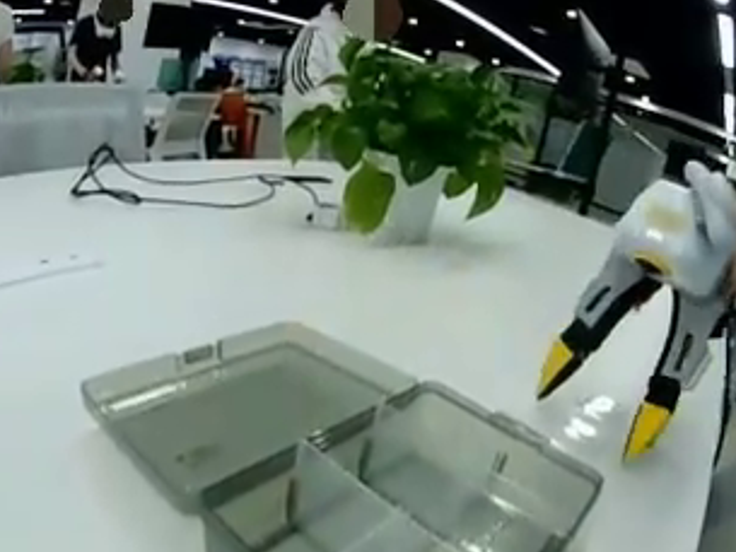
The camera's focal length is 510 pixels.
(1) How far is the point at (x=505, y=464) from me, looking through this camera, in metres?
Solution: 0.254 metres
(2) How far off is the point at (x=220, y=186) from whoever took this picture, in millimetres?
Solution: 917 millimetres
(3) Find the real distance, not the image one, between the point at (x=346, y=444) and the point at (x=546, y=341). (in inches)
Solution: 13.2 inches
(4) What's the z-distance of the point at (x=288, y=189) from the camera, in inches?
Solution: 39.0 inches
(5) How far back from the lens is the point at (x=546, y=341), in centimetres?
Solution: 51.0 centimetres
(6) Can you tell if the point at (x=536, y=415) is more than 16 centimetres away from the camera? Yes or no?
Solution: yes
